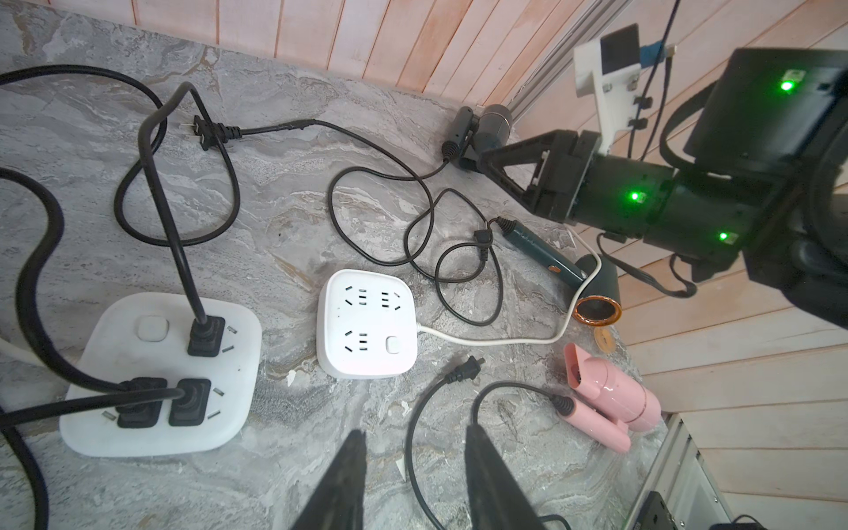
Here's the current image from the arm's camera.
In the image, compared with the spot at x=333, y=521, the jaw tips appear higher.
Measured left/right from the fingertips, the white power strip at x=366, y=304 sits 4.8cm to the left.
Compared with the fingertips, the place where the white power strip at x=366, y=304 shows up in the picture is higher.
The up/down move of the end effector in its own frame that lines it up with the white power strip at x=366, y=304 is 7.1cm down.
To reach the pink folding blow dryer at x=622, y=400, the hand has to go right.
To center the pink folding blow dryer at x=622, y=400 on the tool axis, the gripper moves 29.0cm to the right and 25.1cm down.
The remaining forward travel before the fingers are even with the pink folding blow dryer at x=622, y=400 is 23.2cm.
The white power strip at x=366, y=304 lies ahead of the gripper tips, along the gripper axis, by 18.3cm.
